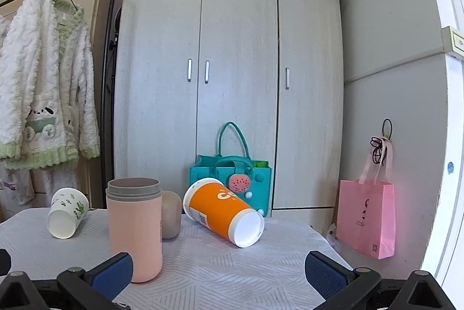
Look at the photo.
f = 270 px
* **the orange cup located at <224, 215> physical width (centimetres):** 7
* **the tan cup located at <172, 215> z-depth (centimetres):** 39
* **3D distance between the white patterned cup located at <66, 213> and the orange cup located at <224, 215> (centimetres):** 25
